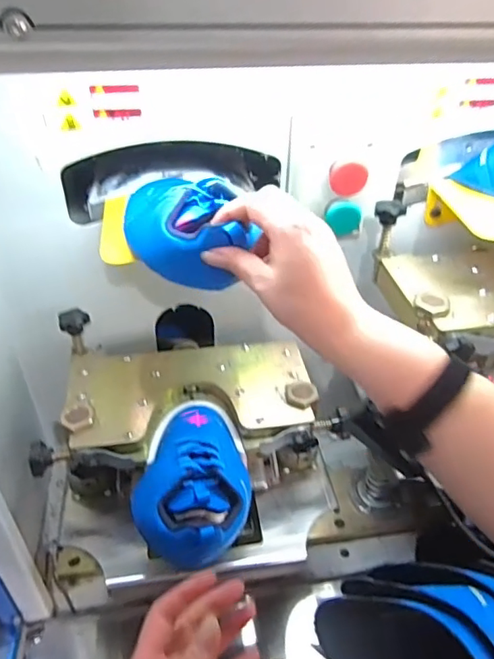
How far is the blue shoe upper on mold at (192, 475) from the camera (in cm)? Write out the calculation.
Opposite edges: (192, 401), (191, 570)
True span: about 17.1 cm
Apparent span = sqrt((192 - 191)^2 + (570 - 401)^2) = 169 px
Focal length: about 520 px
Depth = focal length * true span / apparent span = 520 * 17.1 / 169 = 52.6 cm
